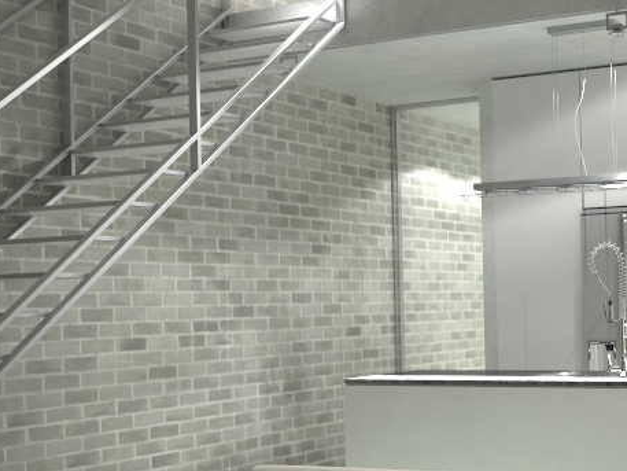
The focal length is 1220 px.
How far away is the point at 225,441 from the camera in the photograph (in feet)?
25.7

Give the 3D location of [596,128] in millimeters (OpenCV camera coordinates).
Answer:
(1926, -734, 8198)

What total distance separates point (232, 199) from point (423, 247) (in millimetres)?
2136

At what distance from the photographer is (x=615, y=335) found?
8.02 metres

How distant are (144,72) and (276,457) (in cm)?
273

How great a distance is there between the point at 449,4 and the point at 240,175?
1860mm

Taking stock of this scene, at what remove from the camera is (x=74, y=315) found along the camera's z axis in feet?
22.3

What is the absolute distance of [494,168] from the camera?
8.60 metres

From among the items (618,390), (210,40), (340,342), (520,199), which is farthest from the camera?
(340,342)

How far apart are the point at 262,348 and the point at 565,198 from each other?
231cm

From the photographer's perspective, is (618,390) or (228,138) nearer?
(618,390)

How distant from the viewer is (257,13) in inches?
312

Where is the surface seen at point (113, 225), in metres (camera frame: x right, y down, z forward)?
(-1.13, -0.05, 7.10)

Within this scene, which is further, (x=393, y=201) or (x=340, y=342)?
(x=393, y=201)

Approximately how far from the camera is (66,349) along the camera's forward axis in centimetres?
675

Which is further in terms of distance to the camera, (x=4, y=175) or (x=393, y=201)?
(x=393, y=201)

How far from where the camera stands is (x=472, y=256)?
9387 mm

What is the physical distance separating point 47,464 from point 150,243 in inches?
57.7

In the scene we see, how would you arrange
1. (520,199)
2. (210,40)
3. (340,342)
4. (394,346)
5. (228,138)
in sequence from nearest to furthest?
(228,138) < (210,40) < (520,199) < (340,342) < (394,346)

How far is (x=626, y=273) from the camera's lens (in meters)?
7.97

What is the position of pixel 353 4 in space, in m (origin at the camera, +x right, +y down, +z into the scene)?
(0.25, -1.41, 7.53)

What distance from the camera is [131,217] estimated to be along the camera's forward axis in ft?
23.7

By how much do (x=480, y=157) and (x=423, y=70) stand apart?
2.53 ft
